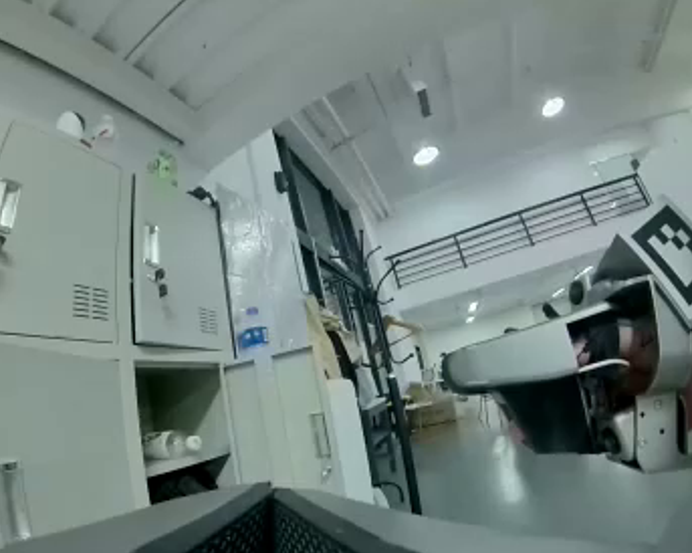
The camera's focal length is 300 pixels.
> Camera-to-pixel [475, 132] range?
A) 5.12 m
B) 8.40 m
A)
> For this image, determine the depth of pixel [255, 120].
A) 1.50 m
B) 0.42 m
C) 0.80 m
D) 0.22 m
A)
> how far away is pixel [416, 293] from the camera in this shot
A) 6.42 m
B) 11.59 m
A)
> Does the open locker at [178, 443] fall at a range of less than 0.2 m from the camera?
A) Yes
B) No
B)
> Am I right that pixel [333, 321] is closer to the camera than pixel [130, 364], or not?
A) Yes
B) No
B)
